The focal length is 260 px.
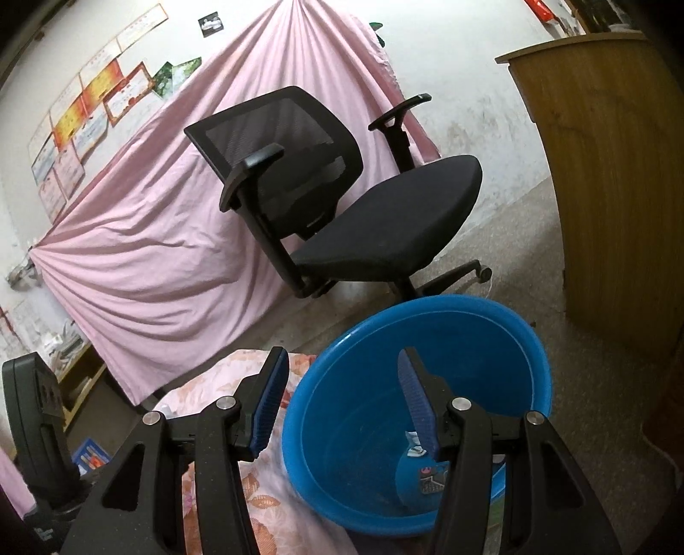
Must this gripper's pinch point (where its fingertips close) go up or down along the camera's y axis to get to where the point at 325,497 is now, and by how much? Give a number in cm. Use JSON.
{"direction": "down", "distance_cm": 14.0}

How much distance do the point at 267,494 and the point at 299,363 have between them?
225 millimetres

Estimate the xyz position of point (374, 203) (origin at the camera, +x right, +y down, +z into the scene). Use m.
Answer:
(0.085, -0.199, 0.617)

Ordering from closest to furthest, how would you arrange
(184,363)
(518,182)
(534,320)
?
(534,320), (184,363), (518,182)

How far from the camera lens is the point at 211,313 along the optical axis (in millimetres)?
1026

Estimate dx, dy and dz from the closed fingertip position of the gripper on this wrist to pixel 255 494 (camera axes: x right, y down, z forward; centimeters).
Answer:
(-7.1, 13.9, 3.0)

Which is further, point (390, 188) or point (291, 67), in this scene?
point (291, 67)

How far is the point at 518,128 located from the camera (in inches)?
41.63

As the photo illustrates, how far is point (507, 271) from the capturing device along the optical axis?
2.923 feet

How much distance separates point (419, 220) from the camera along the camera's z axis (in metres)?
0.42

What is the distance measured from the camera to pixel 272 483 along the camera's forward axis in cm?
18.2

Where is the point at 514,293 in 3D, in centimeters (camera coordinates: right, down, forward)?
(63.4, 2.9, 79.8)

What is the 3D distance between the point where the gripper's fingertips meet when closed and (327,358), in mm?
204

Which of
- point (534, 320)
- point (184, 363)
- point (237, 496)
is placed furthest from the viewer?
point (184, 363)

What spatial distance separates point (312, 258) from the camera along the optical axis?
51.2cm

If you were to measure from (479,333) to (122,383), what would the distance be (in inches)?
58.28

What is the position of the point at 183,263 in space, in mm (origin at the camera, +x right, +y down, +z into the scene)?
(-635, -89, 936)

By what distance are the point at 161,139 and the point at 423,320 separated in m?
1.11

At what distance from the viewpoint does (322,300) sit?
120.3 centimetres

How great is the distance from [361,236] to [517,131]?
1.41m

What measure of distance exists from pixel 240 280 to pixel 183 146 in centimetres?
61.4

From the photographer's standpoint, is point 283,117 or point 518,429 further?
point 283,117

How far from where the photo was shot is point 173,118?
72.4 centimetres

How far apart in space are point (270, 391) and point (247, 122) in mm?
799

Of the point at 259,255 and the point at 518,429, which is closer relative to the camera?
the point at 518,429

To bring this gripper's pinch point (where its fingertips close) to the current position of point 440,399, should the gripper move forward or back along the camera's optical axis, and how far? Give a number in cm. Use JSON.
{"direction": "back", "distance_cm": 5.3}

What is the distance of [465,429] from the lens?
0.06 meters
